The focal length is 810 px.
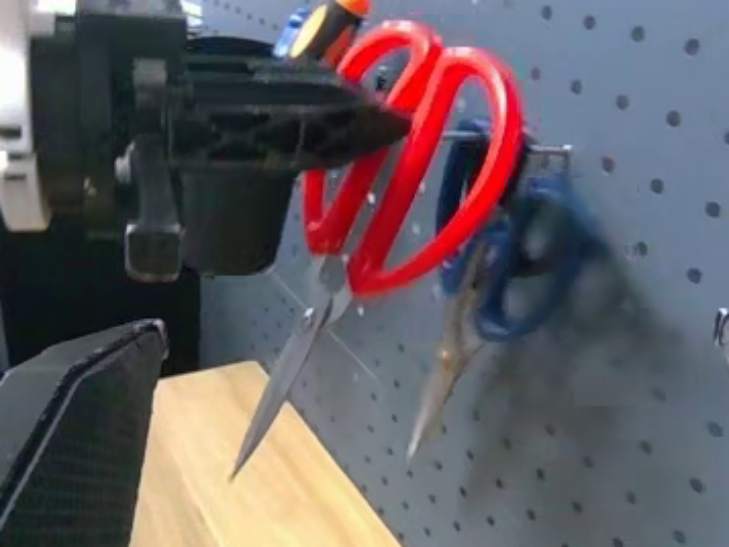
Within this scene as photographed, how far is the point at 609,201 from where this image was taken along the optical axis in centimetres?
30.5

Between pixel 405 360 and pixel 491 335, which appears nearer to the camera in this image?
pixel 491 335

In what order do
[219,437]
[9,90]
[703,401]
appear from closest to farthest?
[9,90] → [703,401] → [219,437]

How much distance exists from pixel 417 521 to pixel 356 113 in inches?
12.90

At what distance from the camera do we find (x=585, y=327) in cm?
33.1

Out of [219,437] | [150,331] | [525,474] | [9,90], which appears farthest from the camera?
[219,437]

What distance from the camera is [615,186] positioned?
0.988 ft

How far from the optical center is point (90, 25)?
230mm

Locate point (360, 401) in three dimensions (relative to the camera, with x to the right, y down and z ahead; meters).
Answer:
(-0.002, 0.089, 0.558)

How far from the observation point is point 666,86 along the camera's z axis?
0.276 m

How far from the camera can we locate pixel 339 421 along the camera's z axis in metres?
0.593

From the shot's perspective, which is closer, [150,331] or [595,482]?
[150,331]

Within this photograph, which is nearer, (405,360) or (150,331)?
(150,331)

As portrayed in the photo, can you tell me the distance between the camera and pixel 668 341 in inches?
11.58

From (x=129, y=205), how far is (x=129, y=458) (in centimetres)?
17.2

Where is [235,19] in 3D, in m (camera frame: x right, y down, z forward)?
(-0.102, -0.203, 0.640)

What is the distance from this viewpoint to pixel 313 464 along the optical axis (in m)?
0.568

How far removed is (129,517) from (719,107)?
23.5 centimetres

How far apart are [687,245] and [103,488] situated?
0.798 ft

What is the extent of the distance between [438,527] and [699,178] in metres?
0.293

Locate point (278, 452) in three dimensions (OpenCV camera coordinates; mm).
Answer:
(-60, 127, 569)

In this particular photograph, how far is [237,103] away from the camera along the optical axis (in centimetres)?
23.8

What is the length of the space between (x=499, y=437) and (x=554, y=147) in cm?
16.4
